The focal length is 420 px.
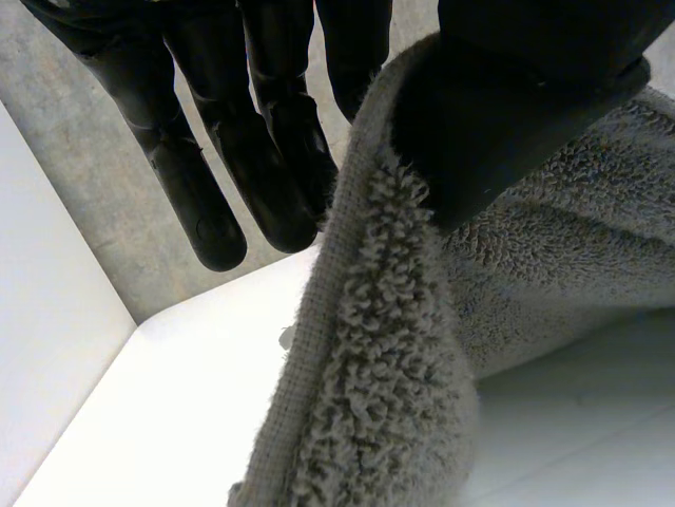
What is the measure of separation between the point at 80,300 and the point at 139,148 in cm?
24.0

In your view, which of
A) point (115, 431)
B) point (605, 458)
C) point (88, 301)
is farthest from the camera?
point (88, 301)

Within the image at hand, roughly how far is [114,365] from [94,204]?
257 mm

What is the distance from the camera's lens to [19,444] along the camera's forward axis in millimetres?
386

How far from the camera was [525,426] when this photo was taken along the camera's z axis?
22.5 cm

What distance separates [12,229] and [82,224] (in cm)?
14.6

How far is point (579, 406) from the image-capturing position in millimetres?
223

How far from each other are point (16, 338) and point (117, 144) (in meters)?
0.318

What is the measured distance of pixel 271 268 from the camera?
0.681 meters

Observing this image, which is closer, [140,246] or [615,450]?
[615,450]

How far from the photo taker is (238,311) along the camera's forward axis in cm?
55.9

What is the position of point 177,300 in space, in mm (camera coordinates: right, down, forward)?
(-272, 73, 698)

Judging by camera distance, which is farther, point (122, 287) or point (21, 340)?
point (122, 287)

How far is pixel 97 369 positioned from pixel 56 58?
1.436 ft

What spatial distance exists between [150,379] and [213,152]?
0.351 metres

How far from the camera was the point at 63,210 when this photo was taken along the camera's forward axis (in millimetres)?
620

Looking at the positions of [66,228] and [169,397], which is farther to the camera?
[66,228]

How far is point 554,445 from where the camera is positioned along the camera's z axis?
0.686 feet

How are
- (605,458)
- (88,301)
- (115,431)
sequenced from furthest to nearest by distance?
(88,301)
(115,431)
(605,458)

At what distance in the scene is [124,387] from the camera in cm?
47.6

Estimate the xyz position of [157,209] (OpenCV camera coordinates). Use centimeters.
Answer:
(-28.8, -7.5, 65.7)

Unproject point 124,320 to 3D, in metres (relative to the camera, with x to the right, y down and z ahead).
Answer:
(-0.341, 0.101, 0.658)

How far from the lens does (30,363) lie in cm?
43.8
